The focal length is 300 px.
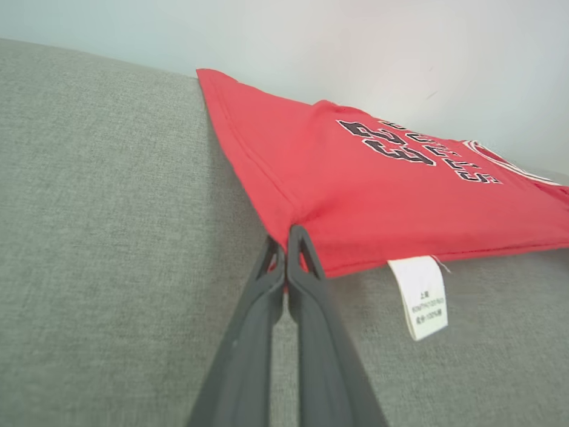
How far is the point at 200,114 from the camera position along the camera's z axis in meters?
0.224

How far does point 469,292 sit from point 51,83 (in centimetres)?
31.7

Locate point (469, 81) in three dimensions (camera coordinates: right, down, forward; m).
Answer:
(0.296, -0.211, 0.462)

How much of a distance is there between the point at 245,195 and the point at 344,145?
0.343ft

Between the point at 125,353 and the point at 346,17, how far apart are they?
425 millimetres

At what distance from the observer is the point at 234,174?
0.189 m

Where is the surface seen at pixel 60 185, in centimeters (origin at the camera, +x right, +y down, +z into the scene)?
(-11.6, -1.5, 14.9)

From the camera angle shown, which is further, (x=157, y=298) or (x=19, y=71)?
(x=19, y=71)

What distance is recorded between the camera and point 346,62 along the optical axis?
417mm

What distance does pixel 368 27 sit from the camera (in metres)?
0.383

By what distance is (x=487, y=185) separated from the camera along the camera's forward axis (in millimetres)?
262

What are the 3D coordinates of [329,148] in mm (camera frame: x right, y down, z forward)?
(34, -49, 226)

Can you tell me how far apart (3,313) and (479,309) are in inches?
9.47

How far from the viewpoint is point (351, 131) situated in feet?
0.910

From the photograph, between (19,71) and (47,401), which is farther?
(19,71)

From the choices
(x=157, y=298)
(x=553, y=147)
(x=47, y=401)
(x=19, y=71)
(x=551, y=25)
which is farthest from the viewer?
(x=553, y=147)

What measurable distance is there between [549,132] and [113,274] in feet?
2.499

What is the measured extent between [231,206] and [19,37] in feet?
1.330

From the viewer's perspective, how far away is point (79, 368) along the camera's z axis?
10.7 centimetres

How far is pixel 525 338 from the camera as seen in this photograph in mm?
181

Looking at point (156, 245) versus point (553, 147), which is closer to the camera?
point (156, 245)

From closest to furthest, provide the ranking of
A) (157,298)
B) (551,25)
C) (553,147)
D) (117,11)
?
(157,298) → (117,11) → (551,25) → (553,147)

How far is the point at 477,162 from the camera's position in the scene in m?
0.319
